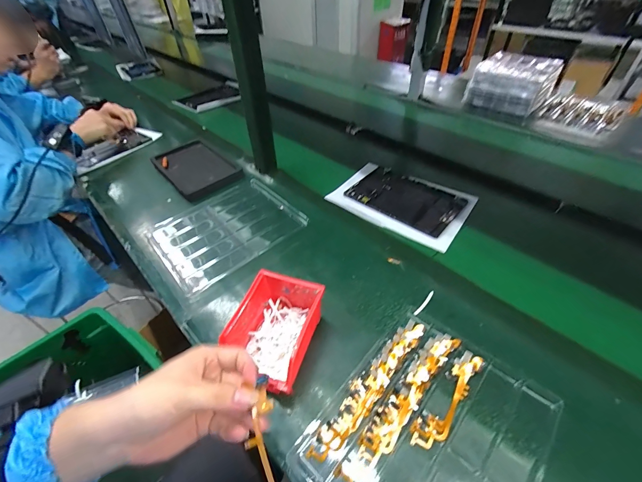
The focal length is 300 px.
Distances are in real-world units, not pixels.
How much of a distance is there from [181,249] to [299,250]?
0.801 ft

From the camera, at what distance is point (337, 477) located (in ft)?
1.10

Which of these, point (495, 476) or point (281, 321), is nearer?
point (495, 476)

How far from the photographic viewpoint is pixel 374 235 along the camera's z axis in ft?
1.98

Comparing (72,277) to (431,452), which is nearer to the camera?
(431,452)

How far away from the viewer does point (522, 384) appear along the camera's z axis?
392 mm

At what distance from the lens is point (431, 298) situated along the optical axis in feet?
1.59

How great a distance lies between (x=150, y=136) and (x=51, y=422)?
955 mm

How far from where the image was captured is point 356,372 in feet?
1.35

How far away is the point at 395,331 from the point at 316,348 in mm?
121

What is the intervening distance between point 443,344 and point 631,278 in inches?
19.98

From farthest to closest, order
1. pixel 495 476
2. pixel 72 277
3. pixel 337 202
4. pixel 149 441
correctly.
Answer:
1. pixel 72 277
2. pixel 337 202
3. pixel 495 476
4. pixel 149 441

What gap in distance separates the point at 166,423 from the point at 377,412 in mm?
247

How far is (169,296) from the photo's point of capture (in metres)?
0.52

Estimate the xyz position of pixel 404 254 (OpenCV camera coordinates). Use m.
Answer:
(0.157, 0.025, 0.566)

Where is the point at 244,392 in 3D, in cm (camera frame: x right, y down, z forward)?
(-6.4, 12.7, 25.3)

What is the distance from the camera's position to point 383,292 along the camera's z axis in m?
0.51

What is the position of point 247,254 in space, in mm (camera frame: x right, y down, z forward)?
(-144, 26, 590)

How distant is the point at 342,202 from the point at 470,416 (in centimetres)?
45.8

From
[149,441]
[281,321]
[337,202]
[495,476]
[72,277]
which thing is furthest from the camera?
[72,277]

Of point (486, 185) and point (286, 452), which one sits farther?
point (486, 185)

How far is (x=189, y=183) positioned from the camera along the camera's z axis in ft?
2.46

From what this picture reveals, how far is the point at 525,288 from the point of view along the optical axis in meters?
0.50
